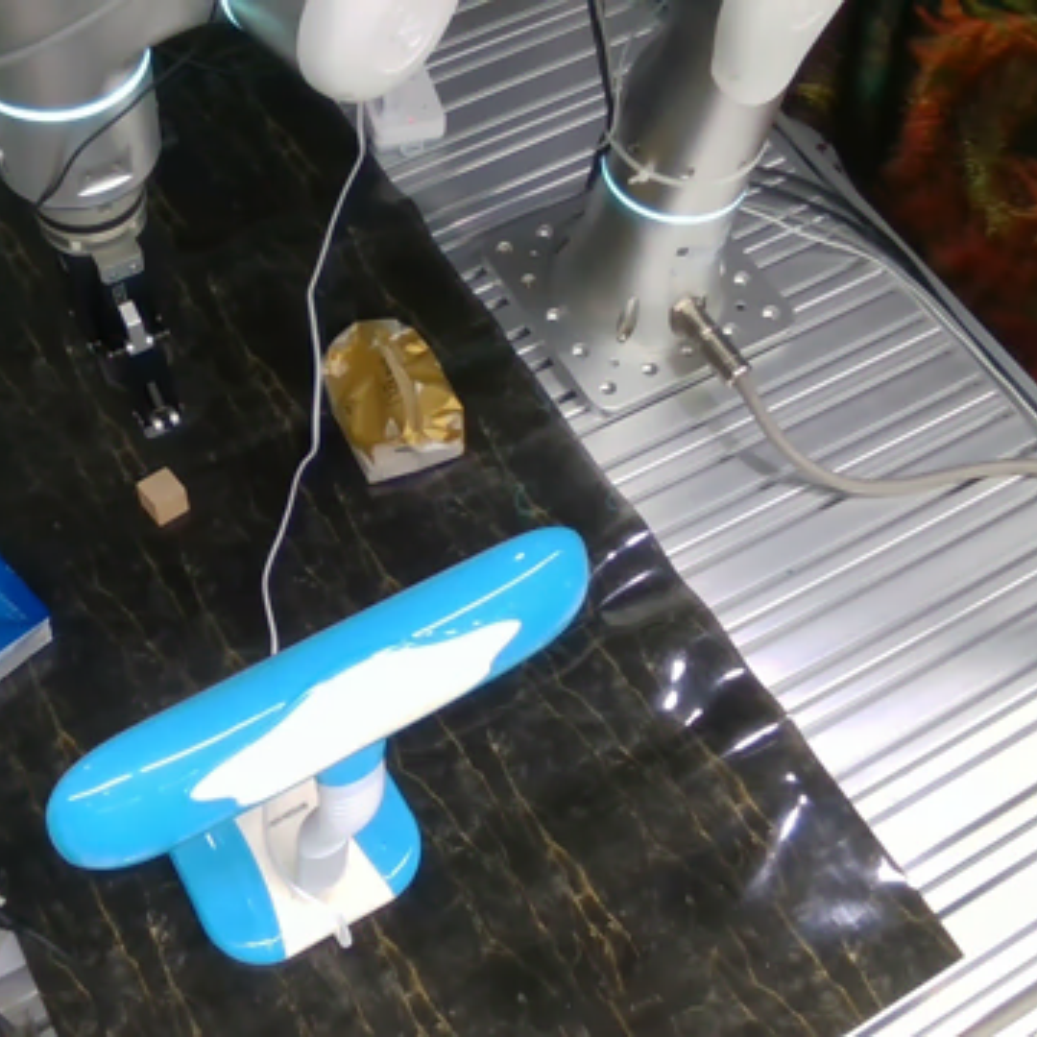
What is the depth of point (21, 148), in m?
0.721
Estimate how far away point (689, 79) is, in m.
0.975
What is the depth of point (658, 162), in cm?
104.9
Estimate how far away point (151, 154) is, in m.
0.765
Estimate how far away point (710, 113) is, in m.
0.991
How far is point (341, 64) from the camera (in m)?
0.643
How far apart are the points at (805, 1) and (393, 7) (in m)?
0.413
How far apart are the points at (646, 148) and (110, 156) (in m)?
0.492
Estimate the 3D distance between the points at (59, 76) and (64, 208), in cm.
9.9
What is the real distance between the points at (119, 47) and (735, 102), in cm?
50.6
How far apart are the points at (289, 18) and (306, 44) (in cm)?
1.5
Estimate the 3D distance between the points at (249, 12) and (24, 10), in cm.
10.9
